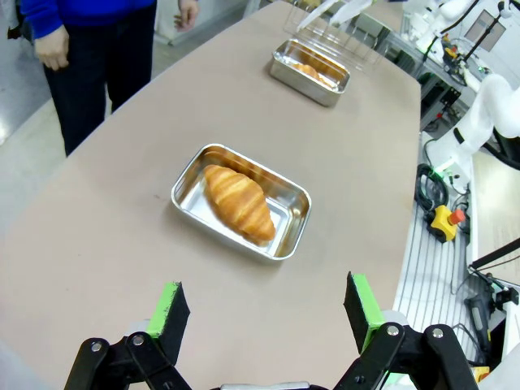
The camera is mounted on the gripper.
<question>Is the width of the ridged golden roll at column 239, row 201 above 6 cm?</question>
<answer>yep</answer>
